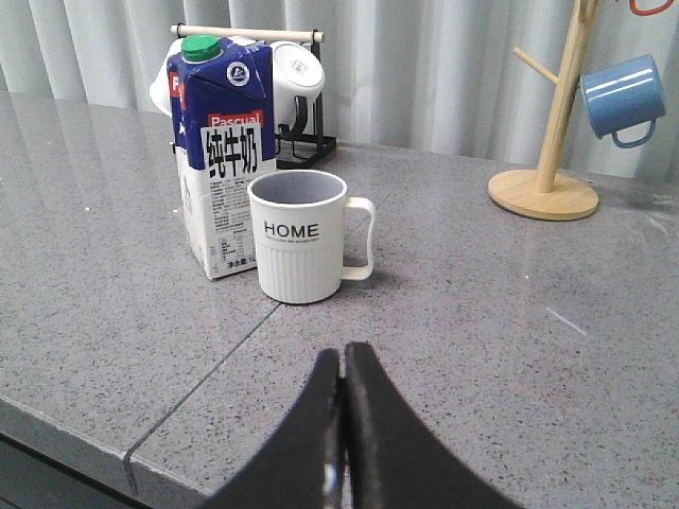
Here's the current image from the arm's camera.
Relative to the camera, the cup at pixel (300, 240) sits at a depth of 41.9 cm.
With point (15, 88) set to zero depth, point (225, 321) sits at -73.1 cm.
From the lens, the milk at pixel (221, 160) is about 43.6 cm away.
